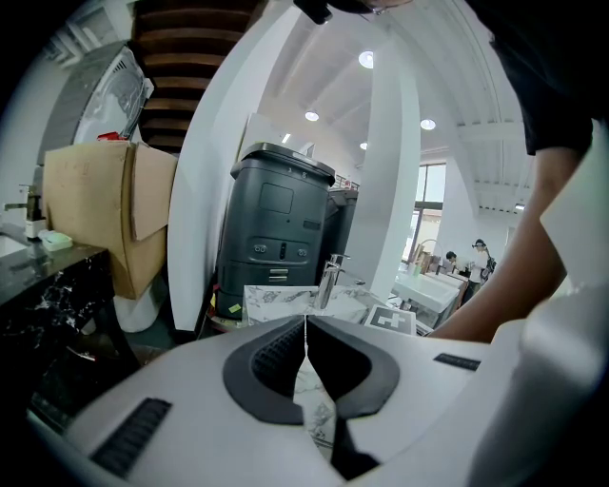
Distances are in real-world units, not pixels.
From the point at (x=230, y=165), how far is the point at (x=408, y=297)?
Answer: 167.7 cm
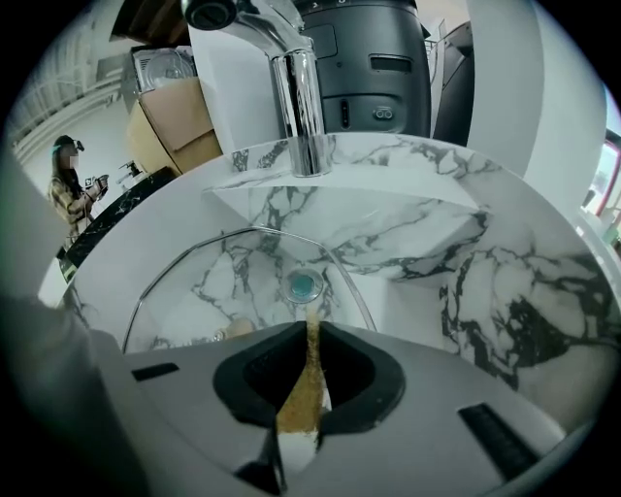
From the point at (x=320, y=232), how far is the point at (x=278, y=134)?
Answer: 81.3 cm
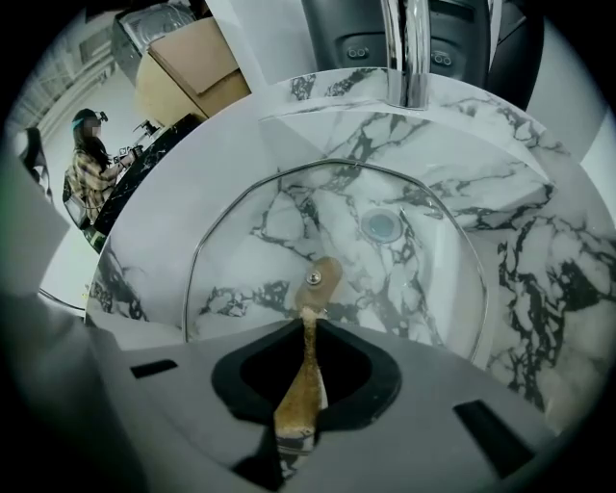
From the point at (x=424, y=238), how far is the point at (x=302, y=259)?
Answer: 17.0 cm
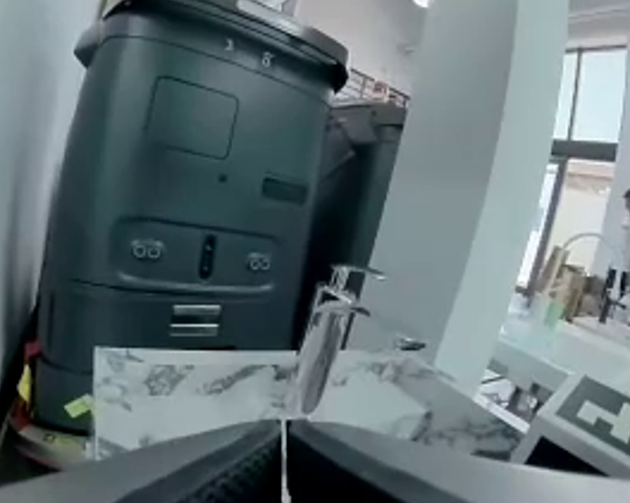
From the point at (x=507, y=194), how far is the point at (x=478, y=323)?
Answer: 24.6 cm
